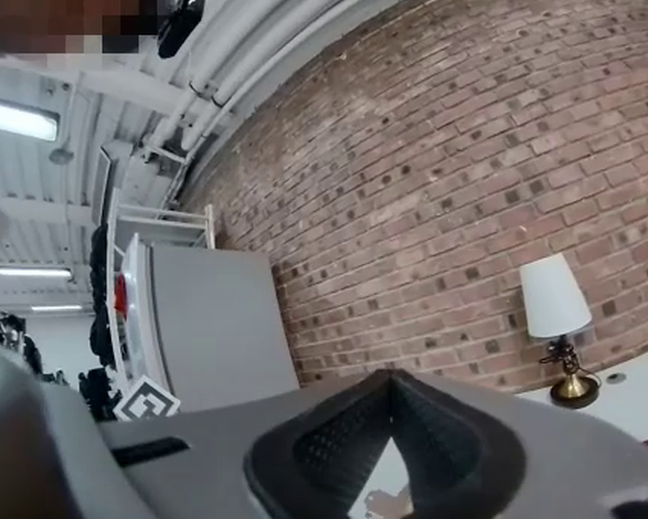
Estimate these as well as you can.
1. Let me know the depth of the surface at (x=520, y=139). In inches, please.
Its depth is about 18.7 in.
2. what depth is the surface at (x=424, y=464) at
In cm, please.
Roughly 6.8 cm from the viewpoint.
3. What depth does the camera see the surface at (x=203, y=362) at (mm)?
About 715 mm from the camera.
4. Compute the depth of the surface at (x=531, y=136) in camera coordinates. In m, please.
Roughly 0.451 m from the viewpoint.
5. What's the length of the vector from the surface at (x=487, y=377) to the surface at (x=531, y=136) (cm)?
77.1 cm or so.
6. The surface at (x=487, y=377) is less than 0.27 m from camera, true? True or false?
False
